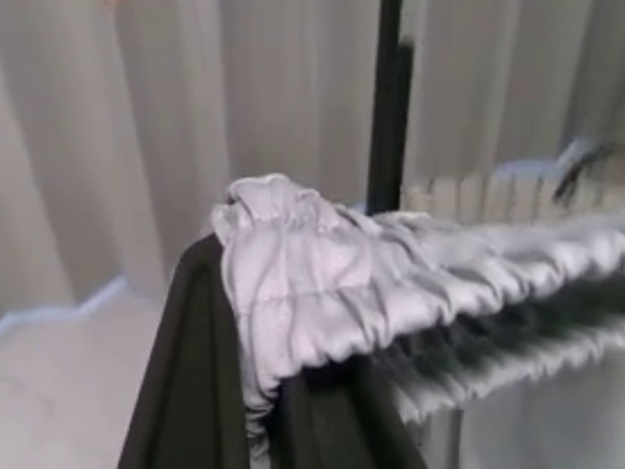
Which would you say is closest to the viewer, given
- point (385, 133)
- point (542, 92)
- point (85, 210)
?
point (385, 133)

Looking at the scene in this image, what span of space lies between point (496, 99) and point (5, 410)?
3.929 ft

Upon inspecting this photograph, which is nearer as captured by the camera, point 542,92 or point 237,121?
point 237,121

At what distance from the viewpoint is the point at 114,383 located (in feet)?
4.485

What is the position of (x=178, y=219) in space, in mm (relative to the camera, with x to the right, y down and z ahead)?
(-275, -29, 1494)

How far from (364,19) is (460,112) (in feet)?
1.101

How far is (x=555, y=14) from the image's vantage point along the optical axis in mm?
1695

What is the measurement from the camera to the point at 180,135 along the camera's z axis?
1.405 meters

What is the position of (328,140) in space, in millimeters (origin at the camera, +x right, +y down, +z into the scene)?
(27, -194, 1579)

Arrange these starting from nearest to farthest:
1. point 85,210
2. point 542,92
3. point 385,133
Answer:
point 385,133, point 85,210, point 542,92

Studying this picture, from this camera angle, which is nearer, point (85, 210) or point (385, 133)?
point (385, 133)

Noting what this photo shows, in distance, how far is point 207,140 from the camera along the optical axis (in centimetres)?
141.7

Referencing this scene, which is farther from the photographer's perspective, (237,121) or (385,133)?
(237,121)

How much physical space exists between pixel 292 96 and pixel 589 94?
787 mm

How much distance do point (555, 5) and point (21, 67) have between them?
1118mm

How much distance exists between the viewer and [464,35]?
61.75 inches

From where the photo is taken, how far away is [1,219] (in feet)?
4.408

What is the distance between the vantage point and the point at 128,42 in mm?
1236

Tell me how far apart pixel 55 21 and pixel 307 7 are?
462mm

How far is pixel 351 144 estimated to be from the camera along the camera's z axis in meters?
1.622

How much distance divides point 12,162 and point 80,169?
0.446 feet

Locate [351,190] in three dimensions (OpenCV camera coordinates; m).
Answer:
(0.079, -0.095, 1.687)

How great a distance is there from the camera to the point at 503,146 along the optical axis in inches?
71.89
